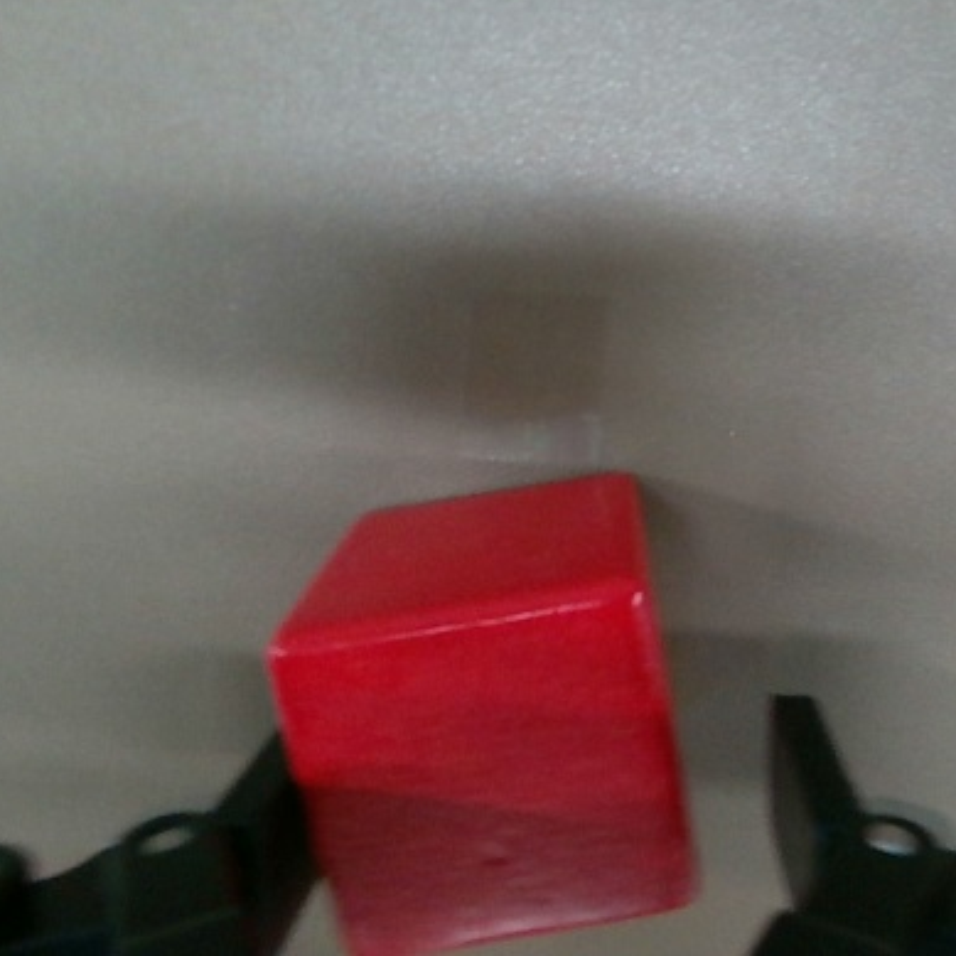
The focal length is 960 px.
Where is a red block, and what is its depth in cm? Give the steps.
Position in the image: (473, 699)
Endpoints: (288, 749), (667, 688)
Apparent span = √((667 − 288)² + (749 − 688)²) = 384 px
Physical span ≈ 5.0 cm
Distance = focal length × physical span ÷ apparent span = 960 × 5.0 ÷ 384 = 12.5 cm
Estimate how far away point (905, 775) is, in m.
0.19
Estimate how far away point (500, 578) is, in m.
0.13
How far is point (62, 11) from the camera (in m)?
0.16
